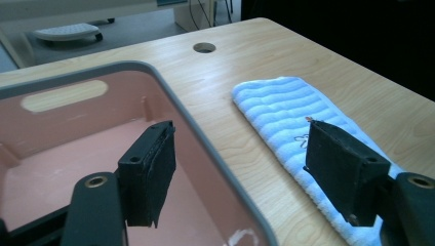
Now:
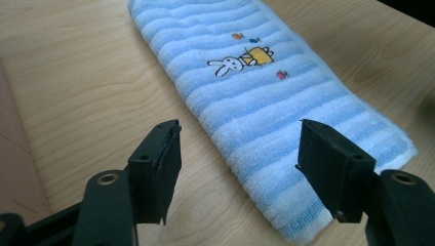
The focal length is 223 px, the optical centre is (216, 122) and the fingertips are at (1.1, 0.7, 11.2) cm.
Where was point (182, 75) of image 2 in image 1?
[281, 147]
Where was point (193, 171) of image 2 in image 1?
[291, 212]
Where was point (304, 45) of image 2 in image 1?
[356, 127]
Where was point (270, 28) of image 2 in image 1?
[330, 113]
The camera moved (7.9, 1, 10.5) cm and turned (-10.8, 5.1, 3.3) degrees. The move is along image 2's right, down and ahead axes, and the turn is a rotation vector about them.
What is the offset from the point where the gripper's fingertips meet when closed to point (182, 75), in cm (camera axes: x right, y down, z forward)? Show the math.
Match in image 1: (281, 147)
Lens distortion: small
With the camera's turn undone = (281, 147) rotated by (10.8, -5.1, -3.3) degrees = (260, 102)
Shift in x = 260 − 182 = 78 px
Pixels from centre = 260 − 216 = 44 px
Depth = (focal length × move right − pixels from centre × move ahead) ÷ shift = (223 × 7.9 − 44 × 10.5) ÷ 78 = (1761.7 − 462) ÷ 78 = 1299.7 ÷ 78 = 16.7 cm
Right of the camera = (x − centre x) × depth ÷ focal length = (182 − 216) × 16.7 ÷ 223 = -2.5 cm
Down from the camera = (y − centre y) × depth ÷ focal length = (75 − 122) × 16.7 ÷ 223 = -3.5 cm
Offset = (right, down, depth) − fingertips = (-2.5, -3.5, 16.7) − (1.1, 0.7, 11.2) = (-3.6, -4.2, 5.5) cm
Between the fingers? no
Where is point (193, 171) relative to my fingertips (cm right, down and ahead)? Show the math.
Match in image 1: (291, 212)
Lens distortion: small
With the camera's turn undone = (291, 212) rotated by (10.8, -5.1, -3.3) degrees = (270, 161)
Shift in x = 270 − 193 = 77 px
Pixels from centre = 270 − 216 = 54 px
Depth = (focal length × move right − pixels from centre × move ahead) ÷ shift = (223 × 7.9 − 54 × 10.5) ÷ 77 = (1761.7 − 567) ÷ 77 = 1194.7 ÷ 77 = 15.5 cm
Right of the camera = (x − centre x) × depth ÷ focal length = (193 − 216) × 15.5 ÷ 223 = -1.6 cm
Down from the camera = (y − centre y) × depth ÷ focal length = (171 − 122) × 15.5 ÷ 223 = 3.4 cm
Offset = (right, down, depth) − fingertips = (-1.6, 3.4, 15.5) − (1.1, 0.7, 11.2) = (-2.7, 2.7, 4.3) cm
Between the fingers? no
